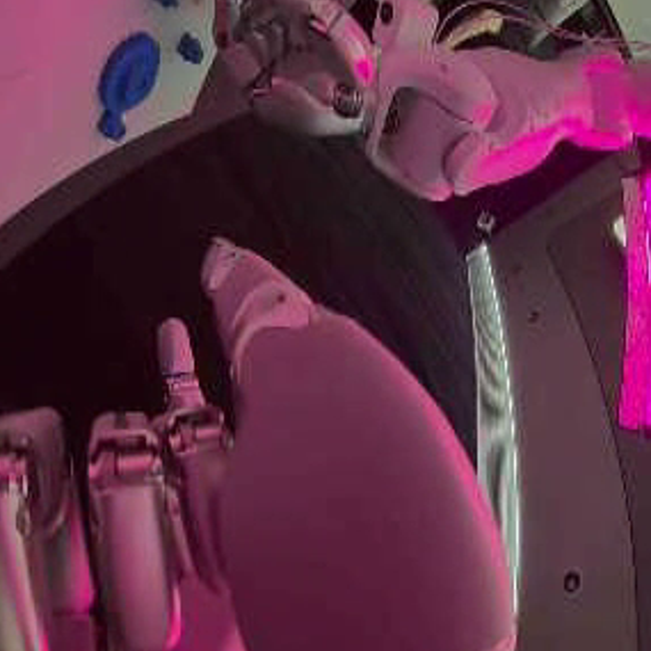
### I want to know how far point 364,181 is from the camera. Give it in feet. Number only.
5.5

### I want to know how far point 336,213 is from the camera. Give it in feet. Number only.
4.4

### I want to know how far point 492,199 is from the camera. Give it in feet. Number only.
8.1

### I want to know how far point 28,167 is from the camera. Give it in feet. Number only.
0.5

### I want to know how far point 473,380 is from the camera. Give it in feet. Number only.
6.0

